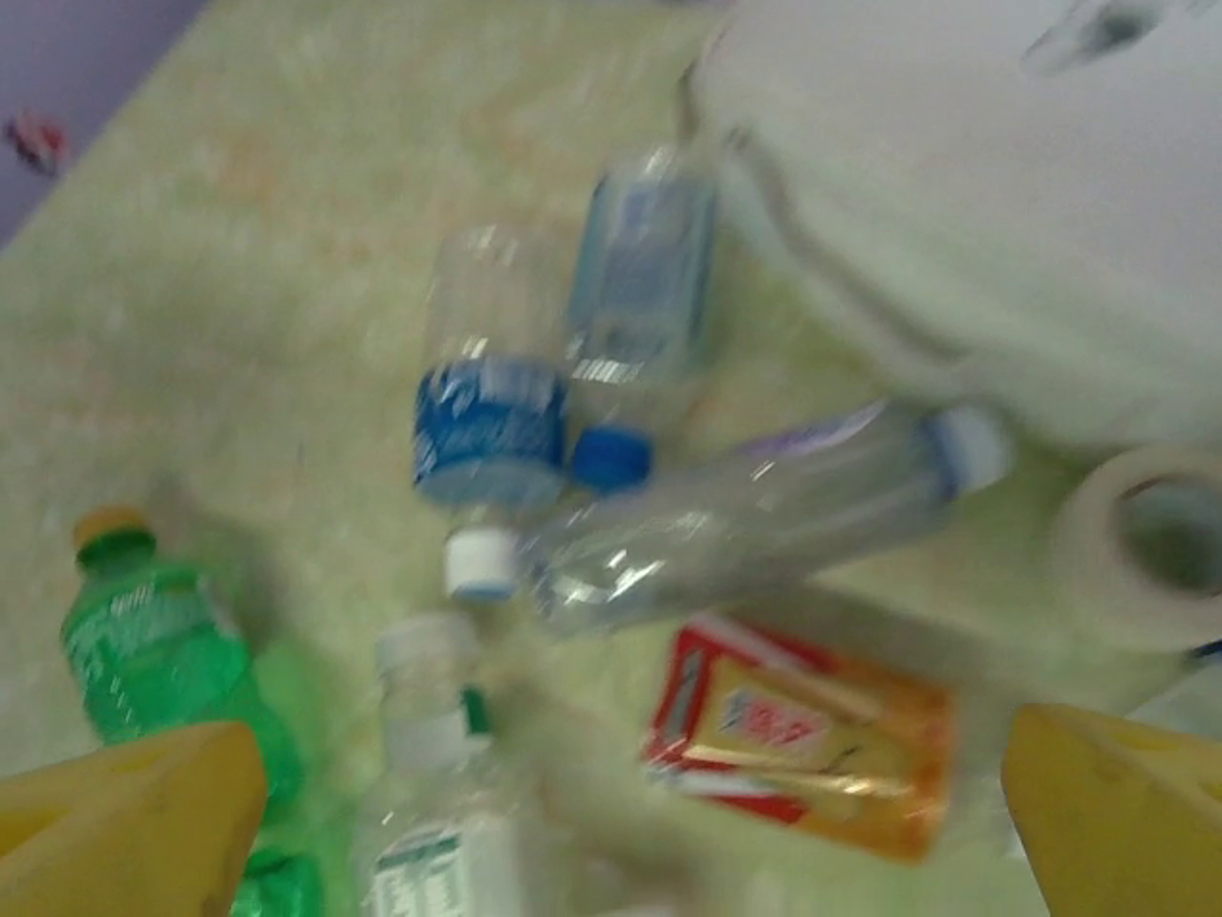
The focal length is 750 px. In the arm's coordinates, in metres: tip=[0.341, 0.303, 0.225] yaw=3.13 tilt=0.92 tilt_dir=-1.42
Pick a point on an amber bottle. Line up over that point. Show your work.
Amber bottle: pixel (802, 736)
Spot straight below the gripper: (735, 798)
Offset right in the image ~ 0.023 m
Offset up in the image ~ 0.017 m
Image right, in the arm's axes = (cos(yaw), sin(yaw)) = (cos(3.13), sin(3.13)) = (-1.000, 0.012)
Image up, in the arm's axes = (-sin(yaw), cos(yaw)) = (-0.012, -1.000)
Move = offset right * image right + offset up * image up = 0.023 * (-1.000, 0.012) + 0.017 * (-0.012, -1.000) = (-0.023, -0.017) m
Goal = tip + move = (0.341, 0.303) + (-0.023, -0.017) = (0.318, 0.286) m
Length of the move = sqrt((-0.023)**2 + (-0.017)**2) = 0.029 m
Lined up before moving (within 0.02 m)? 0.029 >= 0.02, so no
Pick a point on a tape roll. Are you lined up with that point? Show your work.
Tape roll: pixel (1146, 545)
Spot straight below the gripper: (735, 798)
Offset right in the image ~ 0.158 m
Offset up in the image ~ 0.084 m
Image right, in the arm's axes = (cos(yaw), sin(yaw)) = (cos(3.13), sin(3.13)) = (-1.000, 0.012)
Image up, in the arm's axes = (-sin(yaw), cos(yaw)) = (-0.012, -1.000)
Move = offset right * image right + offset up * image up = 0.158 * (-1.000, 0.012) + 0.084 * (-0.012, -1.000) = (-0.159, -0.082) m
Goal = tip + move = (0.341, 0.303) + (-0.159, -0.082) = (0.182, 0.221) m
Length of the move = sqrt((-0.159)**2 + (-0.082)**2) = 0.179 m
Lined up (within 0.02 m)? 0.179 >= 0.02, so no
